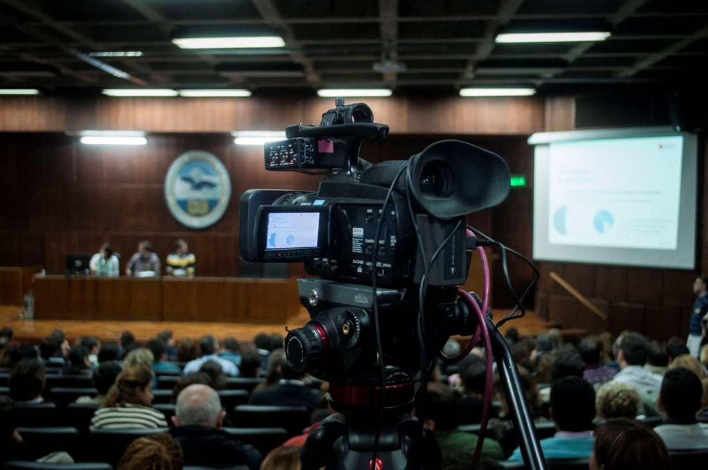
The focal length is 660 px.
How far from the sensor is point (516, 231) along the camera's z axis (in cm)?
1092

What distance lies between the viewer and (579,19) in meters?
6.27

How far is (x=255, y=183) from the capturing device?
11055 mm

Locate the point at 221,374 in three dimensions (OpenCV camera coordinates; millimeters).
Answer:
(-852, 902, 4262)

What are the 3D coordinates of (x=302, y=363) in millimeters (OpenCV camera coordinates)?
(-103, 256, 1313)

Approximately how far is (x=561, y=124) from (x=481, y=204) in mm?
8764

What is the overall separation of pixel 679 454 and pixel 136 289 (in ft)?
27.0

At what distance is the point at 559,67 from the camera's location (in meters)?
8.02

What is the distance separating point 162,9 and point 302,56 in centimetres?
208

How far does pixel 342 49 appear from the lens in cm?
745

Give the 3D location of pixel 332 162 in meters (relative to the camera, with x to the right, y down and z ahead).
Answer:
(-0.05, -0.17, 1.53)

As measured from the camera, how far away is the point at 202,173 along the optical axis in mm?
11125

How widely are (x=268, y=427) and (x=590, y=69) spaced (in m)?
6.73

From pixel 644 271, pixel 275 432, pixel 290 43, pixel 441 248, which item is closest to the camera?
pixel 441 248

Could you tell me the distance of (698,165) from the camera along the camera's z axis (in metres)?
8.20

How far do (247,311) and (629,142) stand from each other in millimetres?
5624

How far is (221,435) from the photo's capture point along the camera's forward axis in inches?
110

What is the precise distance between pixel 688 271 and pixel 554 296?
2.07m

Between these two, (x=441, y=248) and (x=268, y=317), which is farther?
(x=268, y=317)

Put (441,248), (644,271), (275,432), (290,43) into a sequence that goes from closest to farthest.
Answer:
(441,248) < (275,432) < (290,43) < (644,271)

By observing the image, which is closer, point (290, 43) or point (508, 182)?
point (508, 182)

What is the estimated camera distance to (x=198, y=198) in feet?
36.6

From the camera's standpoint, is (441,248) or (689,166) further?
(689,166)
